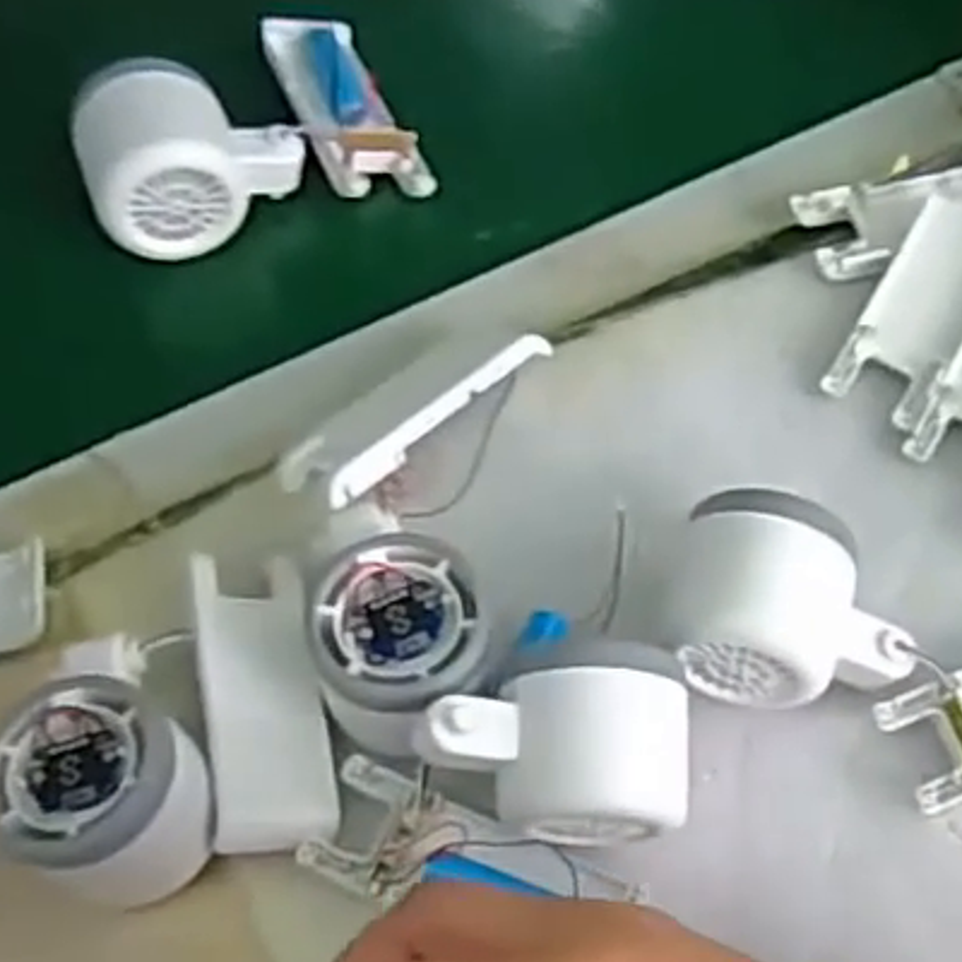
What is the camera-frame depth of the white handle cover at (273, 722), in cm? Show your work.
Opposite edges: (267, 563), (294, 849)
Actual size across the view ≈ 9.6 cm
Apparent size = sqrt((294 - 267)^2 + (849 - 563)^2) = 287 px
Focal length ≈ 1390 px
Depth = focal length * actual size / apparent size = 1390 * 9.6 / 287 = 46.5 cm
